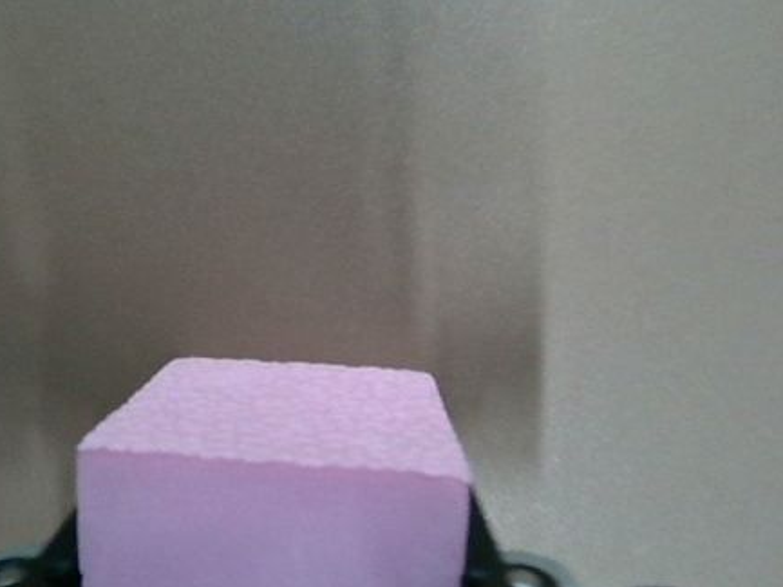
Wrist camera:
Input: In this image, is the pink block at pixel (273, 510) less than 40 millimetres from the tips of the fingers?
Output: Nope.
